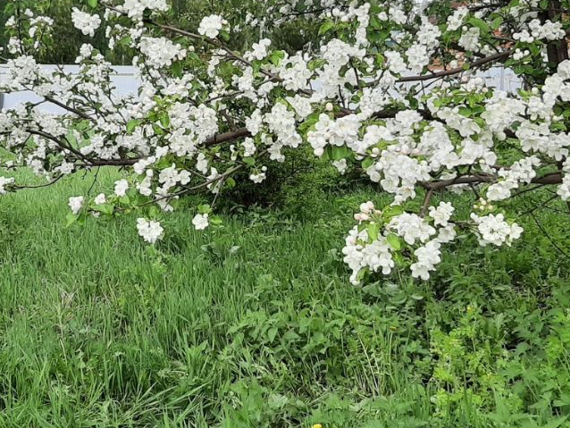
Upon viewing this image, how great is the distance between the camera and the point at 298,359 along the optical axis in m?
2.93

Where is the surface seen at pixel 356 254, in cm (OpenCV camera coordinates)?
(20, 11, 184)

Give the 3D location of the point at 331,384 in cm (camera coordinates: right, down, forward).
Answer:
(18, 68, 271)

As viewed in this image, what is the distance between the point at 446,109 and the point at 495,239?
20.7 inches

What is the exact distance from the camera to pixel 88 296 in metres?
3.54

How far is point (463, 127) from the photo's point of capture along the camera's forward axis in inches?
85.5

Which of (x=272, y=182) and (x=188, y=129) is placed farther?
(x=272, y=182)

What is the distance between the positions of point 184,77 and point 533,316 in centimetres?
193

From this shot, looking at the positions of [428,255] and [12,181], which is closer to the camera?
[428,255]

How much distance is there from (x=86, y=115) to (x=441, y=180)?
7.68 feet

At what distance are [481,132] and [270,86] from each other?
2.81ft

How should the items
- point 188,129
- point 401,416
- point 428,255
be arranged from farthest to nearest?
point 188,129 → point 401,416 → point 428,255

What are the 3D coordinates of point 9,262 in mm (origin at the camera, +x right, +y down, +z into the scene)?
(-1670, 288, 3924)

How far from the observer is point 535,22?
105 inches

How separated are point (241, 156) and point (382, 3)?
1245mm

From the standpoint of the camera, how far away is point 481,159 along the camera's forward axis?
87.0 inches

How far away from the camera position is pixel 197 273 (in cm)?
369

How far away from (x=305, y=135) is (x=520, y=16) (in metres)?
1.26

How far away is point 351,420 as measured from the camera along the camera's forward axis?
2.30 meters

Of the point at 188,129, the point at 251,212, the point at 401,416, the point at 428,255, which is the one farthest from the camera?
the point at 251,212

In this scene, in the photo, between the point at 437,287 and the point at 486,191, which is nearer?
the point at 486,191

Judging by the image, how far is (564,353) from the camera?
263 centimetres

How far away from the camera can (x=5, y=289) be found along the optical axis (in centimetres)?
344
